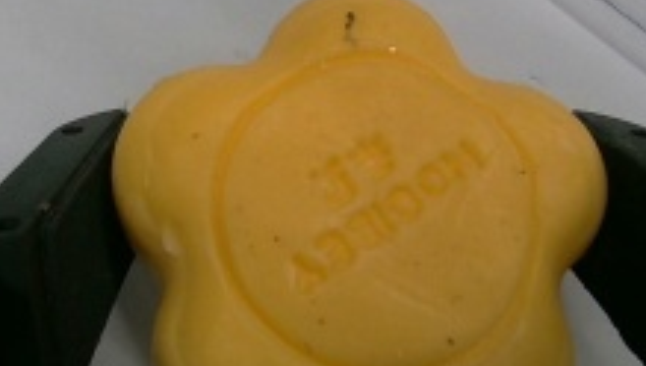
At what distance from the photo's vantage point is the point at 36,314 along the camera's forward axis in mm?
65

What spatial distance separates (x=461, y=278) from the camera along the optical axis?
0.07m

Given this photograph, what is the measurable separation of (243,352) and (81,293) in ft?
0.07

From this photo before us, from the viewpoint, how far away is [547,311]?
0.07 meters

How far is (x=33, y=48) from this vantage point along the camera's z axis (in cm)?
11.0

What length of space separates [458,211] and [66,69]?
7.7 cm

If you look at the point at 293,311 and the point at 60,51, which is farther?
the point at 60,51

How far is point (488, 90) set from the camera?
74mm

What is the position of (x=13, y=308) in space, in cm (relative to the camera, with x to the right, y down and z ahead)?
(-3.1, 1.3, 6.4)

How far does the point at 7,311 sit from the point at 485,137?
5.3cm

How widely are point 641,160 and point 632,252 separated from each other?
0.01 metres

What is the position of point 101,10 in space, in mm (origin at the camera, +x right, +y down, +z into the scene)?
(-41, -32, 114)

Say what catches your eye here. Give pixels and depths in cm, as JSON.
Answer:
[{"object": "flower-shaped orange soap", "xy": [355, 249], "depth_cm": 6.5}]

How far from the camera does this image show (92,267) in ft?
0.25

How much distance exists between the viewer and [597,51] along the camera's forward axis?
12.4 centimetres

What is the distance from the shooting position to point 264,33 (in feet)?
0.38

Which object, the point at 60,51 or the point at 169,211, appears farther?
the point at 60,51

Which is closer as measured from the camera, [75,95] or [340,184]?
[340,184]
